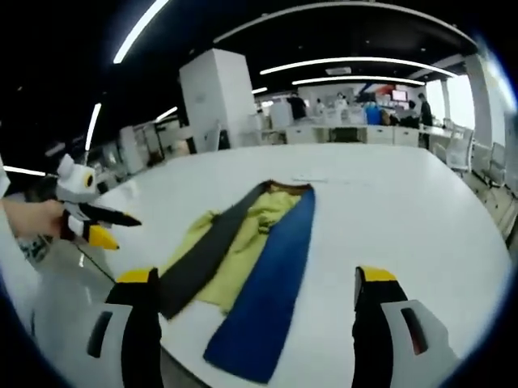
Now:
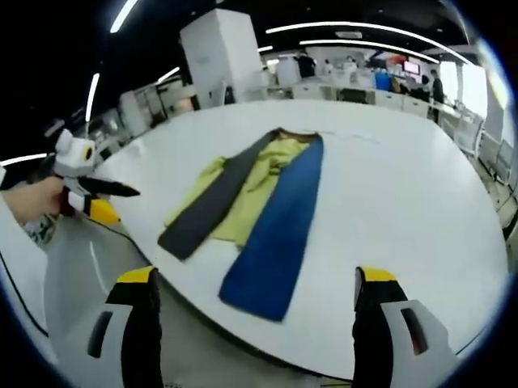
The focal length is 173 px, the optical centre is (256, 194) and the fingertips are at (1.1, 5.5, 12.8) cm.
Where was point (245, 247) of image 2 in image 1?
[231, 312]
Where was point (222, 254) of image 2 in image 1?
[207, 317]
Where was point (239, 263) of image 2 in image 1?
[224, 328]
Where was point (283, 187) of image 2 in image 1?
[272, 247]
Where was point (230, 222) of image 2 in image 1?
[216, 284]
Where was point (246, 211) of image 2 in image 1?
[233, 273]
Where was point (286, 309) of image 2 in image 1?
[273, 370]
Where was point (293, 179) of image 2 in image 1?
[283, 237]
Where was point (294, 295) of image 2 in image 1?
[281, 358]
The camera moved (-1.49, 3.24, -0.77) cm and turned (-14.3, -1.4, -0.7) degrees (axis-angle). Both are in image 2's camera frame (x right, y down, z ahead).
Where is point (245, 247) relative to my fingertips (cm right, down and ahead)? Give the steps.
Same point in image 1: (231, 312)
Lens distortion: too large to triangulate
Depth by eye ≈ 22.3 cm
Right of the camera ≈ -1.4 cm
Down from the camera ≈ 7.1 cm
From the fingertips = (right, down, depth) - fingertips = (-1.4, 7.1, 22.3) - (1.1, 5.5, 12.8) = (-2.5, 1.6, 9.5) cm
If I closed now, would that point be between the fingertips? no
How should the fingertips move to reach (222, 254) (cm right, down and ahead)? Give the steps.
Same point in image 1: (207, 317)
Lens distortion: too large to triangulate
Depth by eye ≈ 23.8 cm
Right of the camera ≈ -5.0 cm
Down from the camera ≈ 8.7 cm
From the fingertips = (right, down, depth) - fingertips = (-5.0, 8.7, 23.8) - (1.1, 5.5, 12.8) = (-6.1, 3.2, 11.0) cm
If I closed now, would that point be between the fingertips? no
